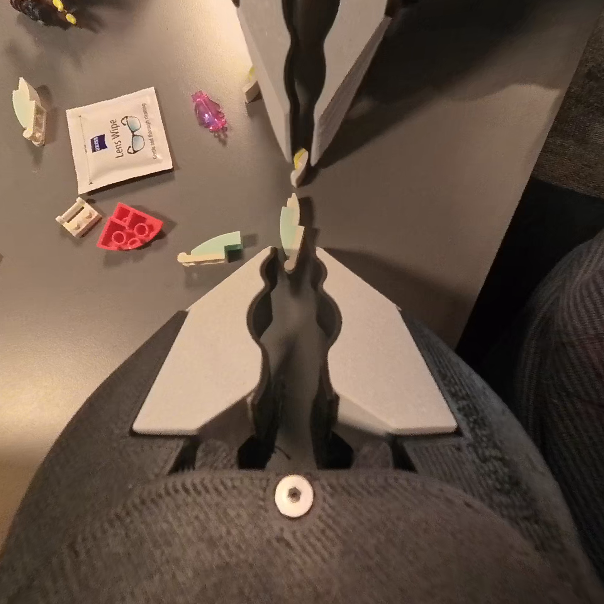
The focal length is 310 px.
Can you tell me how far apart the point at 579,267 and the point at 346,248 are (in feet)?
0.473

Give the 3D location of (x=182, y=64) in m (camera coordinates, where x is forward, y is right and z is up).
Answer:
(0.171, -0.070, 0.139)

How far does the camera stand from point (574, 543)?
53mm

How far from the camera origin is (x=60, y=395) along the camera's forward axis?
0.144 m

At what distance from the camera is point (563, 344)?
0.542 feet

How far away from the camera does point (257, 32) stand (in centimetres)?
12.3

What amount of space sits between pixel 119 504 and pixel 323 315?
75mm

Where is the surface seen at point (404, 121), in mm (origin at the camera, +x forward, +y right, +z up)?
(164, 56, 99)

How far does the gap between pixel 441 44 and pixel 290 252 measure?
152 millimetres

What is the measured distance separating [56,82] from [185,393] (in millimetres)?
212

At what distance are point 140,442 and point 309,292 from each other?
10.1 centimetres

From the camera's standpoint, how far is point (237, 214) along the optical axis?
6.19 inches

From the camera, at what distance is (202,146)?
0.163 meters

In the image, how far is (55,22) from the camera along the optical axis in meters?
0.175

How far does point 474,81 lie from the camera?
16.7 centimetres

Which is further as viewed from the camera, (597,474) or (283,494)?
(597,474)

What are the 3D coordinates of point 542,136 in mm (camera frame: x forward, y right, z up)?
(161, 127, 88)

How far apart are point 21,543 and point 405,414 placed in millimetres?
69

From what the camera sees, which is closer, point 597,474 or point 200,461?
point 200,461

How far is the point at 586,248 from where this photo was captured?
0.194 m
